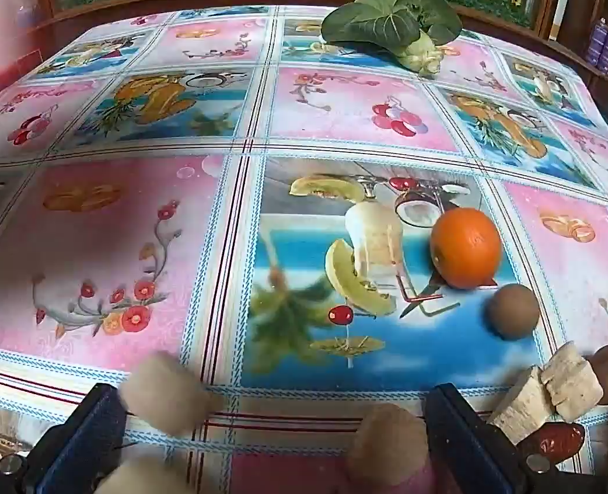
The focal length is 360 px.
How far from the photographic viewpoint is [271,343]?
0.122 meters

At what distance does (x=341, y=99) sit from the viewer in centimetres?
25.2

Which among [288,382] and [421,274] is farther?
[421,274]

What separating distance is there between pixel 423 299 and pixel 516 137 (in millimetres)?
204

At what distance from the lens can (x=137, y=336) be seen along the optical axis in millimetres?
119

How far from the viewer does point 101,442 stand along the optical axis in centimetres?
7.9

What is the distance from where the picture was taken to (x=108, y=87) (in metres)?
0.267

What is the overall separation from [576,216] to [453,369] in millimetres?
162

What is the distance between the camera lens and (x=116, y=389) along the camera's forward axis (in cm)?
9.6

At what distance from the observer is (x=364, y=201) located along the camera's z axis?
17.5 centimetres

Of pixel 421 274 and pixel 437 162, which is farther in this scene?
pixel 437 162

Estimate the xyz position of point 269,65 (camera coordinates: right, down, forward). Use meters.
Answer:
(-0.028, -0.166, 0.297)

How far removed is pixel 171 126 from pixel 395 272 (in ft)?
0.550

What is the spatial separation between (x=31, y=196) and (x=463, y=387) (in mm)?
240

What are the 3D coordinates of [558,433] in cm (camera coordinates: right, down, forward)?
(9.0, 6.0, 8.8)

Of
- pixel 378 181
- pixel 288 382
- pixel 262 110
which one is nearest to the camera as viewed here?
pixel 288 382

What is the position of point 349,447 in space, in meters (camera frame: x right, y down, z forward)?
(0.015, 0.062, 0.100)

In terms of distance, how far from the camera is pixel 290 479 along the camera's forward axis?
9.1cm

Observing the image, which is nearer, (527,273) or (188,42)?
(527,273)

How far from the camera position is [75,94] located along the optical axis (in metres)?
0.262

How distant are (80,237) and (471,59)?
44.8 centimetres

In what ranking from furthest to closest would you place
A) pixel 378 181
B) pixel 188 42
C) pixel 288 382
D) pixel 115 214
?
pixel 188 42 > pixel 378 181 > pixel 115 214 > pixel 288 382

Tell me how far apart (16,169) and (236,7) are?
36.3cm
